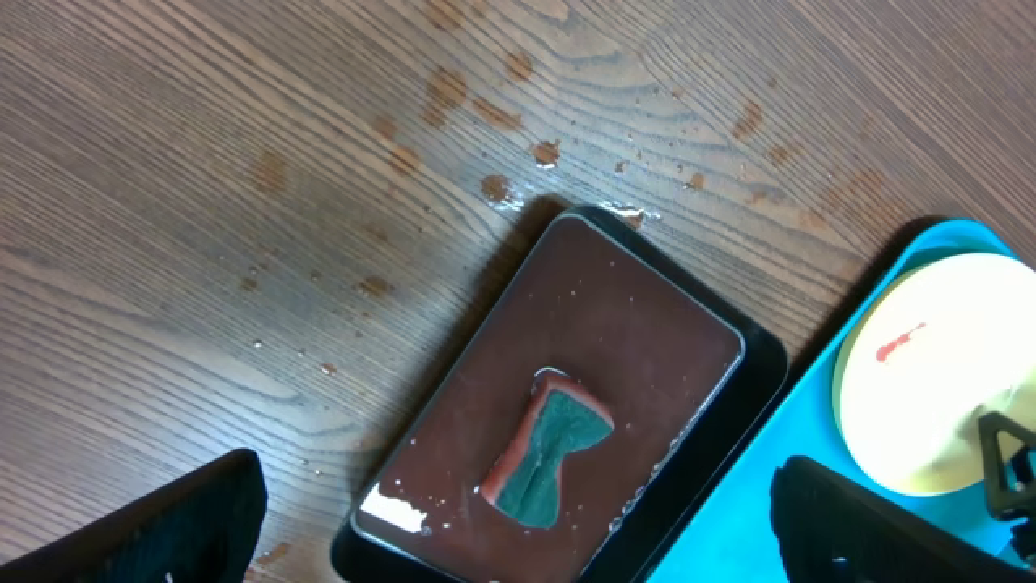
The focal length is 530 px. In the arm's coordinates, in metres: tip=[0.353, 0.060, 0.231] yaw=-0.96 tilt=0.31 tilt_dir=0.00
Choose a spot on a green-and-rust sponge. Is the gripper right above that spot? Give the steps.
Green-and-rust sponge: pixel (567, 421)
Where the gripper would land: (448, 270)
Gap right in the image ≈ 0.071 m
Gap up in the image ≈ -0.092 m
Image right, in the arm's axes = (cos(yaw), sin(yaw)) = (cos(-0.96), sin(-0.96)) = (0.574, -0.819)
Image up, in the arm's axes = (-sin(yaw), cos(yaw)) = (0.819, 0.574)
Move = gap right · image right + gap up · image up = 0.071 · (0.574, -0.819) + (-0.092) · (0.819, 0.574) = (-0.035, -0.111) m
Goal = tip + move = (0.353, 0.060) + (-0.035, -0.111) = (0.318, -0.051) m
Distance to move = √((-0.035)² + (-0.111)²) = 0.116 m
Lined up (within 0.02 m)? 0.116 ≥ 0.02, so no
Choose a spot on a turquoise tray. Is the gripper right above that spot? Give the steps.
Turquoise tray: pixel (724, 549)
Where the gripper would land: (448, 270)
Gap right in the image ≈ 0.207 m
Gap up in the image ≈ -0.220 m
Image right, in the arm's axes = (cos(yaw), sin(yaw)) = (cos(-0.96), sin(-0.96)) = (0.574, -0.819)
Image up, in the arm's axes = (-sin(yaw), cos(yaw)) = (0.819, 0.574)
Move = gap right · image right + gap up · image up = 0.207 · (0.574, -0.819) + (-0.220) · (0.819, 0.574) = (-0.061, -0.296) m
Goal = tip + move = (0.353, 0.060) + (-0.061, -0.296) = (0.292, -0.236) m
Distance to move = √((-0.061)² + (-0.296)²) = 0.302 m
Lined up (within 0.02 m)? 0.302 ≥ 0.02, so no
